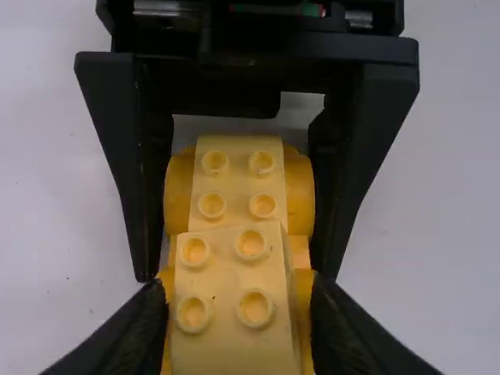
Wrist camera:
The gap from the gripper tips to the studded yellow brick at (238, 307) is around 0.013 m.
